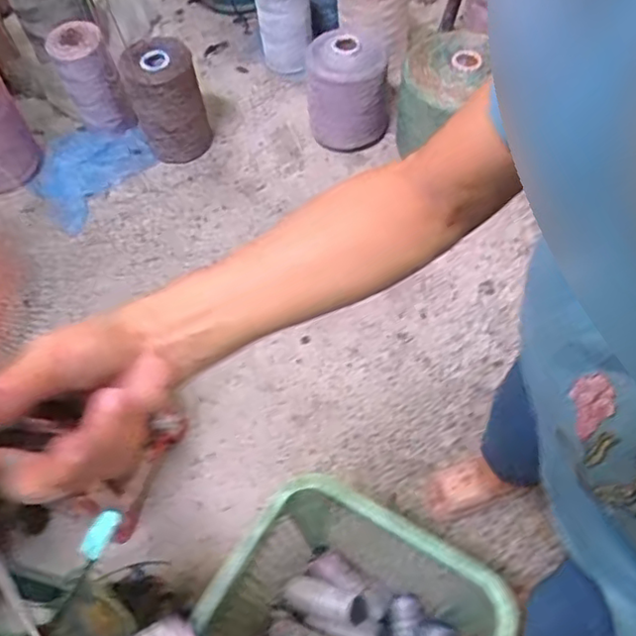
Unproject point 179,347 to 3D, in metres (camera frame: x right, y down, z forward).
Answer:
(-0.077, 0.016, 0.342)

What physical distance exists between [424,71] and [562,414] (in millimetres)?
1281

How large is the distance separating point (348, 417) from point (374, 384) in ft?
0.311

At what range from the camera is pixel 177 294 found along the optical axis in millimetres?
357

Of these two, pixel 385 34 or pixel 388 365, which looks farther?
pixel 385 34

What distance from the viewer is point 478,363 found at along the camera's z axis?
1.340 metres

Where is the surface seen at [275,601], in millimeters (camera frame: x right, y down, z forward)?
(-72, 485, 1056)

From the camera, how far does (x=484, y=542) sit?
1146 millimetres

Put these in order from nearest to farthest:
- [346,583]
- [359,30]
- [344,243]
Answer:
[344,243] < [346,583] < [359,30]

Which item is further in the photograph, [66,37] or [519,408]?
[66,37]

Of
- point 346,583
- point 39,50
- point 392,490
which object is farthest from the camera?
point 39,50

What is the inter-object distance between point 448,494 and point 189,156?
107.9cm

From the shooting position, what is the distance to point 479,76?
1.419 m

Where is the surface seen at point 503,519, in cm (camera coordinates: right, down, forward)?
(35.0, 38.0, 116.4)

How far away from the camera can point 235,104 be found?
1740mm

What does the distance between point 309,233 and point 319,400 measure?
3.119 ft

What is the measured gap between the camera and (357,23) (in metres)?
1.515

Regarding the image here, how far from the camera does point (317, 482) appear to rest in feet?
2.811

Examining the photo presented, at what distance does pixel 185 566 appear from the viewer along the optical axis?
3.778 ft

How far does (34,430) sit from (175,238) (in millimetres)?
1286

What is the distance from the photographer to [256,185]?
5.262 ft

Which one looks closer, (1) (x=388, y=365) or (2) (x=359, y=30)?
(1) (x=388, y=365)

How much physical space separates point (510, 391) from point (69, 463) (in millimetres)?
557
